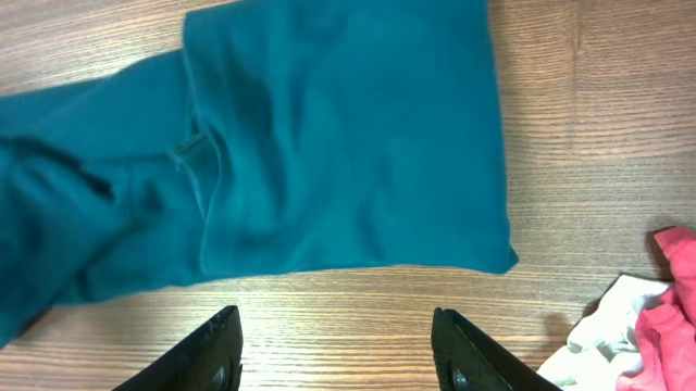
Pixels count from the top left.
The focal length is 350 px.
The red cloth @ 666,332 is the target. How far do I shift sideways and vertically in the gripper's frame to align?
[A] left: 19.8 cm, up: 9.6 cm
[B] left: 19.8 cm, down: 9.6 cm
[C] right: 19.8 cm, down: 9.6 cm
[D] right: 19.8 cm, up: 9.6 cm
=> [C]
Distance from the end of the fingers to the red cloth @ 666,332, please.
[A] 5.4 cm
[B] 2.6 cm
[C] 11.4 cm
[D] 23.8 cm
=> [D]
